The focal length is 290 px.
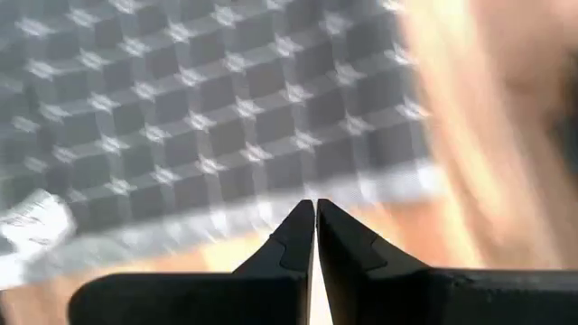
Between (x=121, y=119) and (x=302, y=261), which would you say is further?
(x=121, y=119)

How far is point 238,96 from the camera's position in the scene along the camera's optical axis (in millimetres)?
197

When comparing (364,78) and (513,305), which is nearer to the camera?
(513,305)

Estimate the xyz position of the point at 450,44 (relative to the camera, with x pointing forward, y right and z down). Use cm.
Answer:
(18.1, 10.0, -7.4)

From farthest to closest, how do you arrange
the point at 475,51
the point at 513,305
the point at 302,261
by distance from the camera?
the point at 475,51 → the point at 302,261 → the point at 513,305

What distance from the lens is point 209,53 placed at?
0.20m

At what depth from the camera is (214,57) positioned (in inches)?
7.68

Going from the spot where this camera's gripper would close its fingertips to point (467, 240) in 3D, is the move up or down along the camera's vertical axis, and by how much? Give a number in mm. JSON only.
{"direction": "down", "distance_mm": 33}

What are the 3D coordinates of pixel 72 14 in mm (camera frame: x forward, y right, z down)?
(201, -149, -103)

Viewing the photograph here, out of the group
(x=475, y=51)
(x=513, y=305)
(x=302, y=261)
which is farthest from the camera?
(x=475, y=51)

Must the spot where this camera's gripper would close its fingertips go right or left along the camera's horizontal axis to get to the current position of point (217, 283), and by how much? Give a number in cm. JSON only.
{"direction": "left", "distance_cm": 1.9}

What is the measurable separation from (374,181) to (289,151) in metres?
0.06

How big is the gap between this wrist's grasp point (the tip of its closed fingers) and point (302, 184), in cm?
9.1

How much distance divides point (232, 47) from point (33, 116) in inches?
6.18

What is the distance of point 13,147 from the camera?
21.7 cm

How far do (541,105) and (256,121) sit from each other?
18.0cm

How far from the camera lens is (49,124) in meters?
0.21

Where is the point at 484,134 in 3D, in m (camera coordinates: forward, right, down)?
(0.185, 0.125, -0.018)

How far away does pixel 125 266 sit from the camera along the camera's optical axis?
221 mm

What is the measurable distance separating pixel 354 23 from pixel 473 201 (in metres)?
0.14

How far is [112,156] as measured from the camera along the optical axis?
211 mm

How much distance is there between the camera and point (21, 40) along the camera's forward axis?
8.12 inches

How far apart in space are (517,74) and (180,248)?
25.2 cm

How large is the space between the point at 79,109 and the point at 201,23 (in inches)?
4.27

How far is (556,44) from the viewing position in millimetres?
175

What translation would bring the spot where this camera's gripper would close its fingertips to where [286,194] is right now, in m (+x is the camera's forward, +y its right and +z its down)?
(0.093, -0.012, 0.003)

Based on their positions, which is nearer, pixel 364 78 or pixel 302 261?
pixel 302 261
